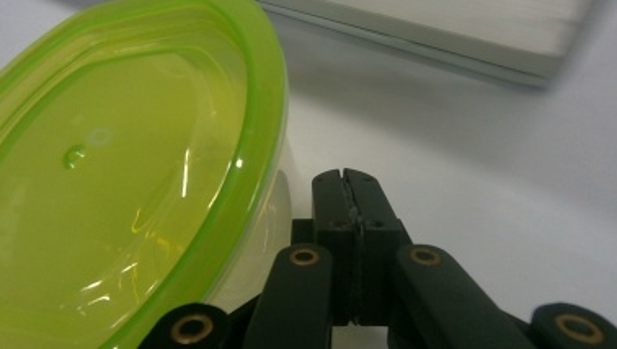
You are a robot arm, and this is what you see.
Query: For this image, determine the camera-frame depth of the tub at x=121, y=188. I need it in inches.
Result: ~5.9 in
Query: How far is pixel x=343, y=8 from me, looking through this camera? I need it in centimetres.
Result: ~15.2 cm
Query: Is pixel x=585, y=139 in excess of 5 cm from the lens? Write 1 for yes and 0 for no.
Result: 1
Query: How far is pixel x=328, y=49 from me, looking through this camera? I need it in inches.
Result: ~6.4 in
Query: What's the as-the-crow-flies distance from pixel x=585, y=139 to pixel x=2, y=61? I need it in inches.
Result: ~12.1 in
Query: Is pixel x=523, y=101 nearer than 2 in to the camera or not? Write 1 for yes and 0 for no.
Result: 0
